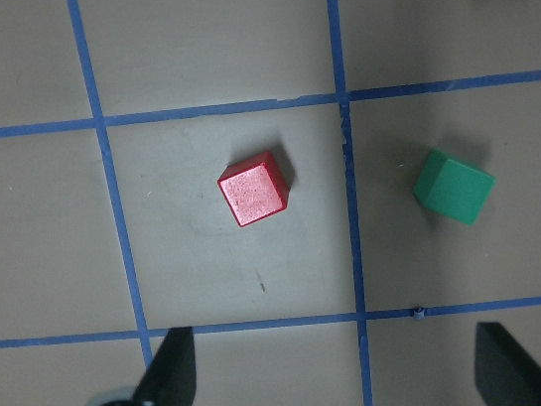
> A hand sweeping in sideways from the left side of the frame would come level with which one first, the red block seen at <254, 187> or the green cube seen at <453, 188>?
the red block
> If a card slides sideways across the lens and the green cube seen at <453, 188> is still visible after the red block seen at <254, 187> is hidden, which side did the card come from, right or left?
left
